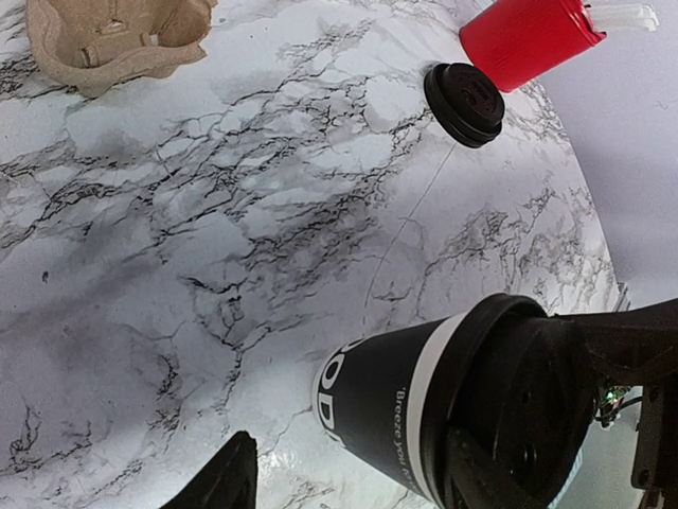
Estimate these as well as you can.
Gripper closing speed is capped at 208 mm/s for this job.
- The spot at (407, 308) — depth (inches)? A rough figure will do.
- approx. 9 in
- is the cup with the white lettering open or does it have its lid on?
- It has a black lid on.
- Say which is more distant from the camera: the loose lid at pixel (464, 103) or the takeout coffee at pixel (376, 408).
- the loose lid
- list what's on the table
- paper cup, loose black lid, red container, brown cardboard carrier
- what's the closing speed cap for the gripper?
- The gripper closing speed is capped at 208 mm/s.
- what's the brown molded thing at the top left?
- part of a cardboard cup carrier
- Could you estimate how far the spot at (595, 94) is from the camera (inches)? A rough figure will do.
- approx. 18 in
